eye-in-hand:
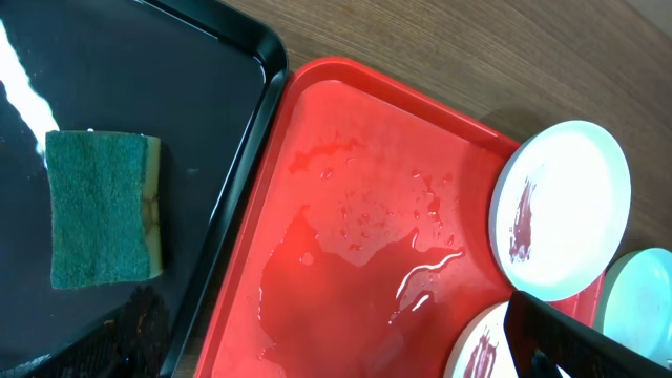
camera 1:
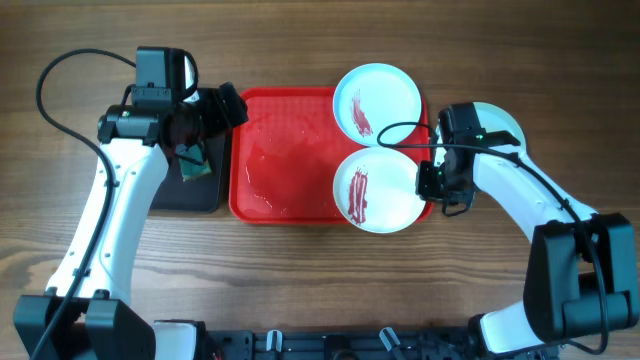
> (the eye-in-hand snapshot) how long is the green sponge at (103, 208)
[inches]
4 inches
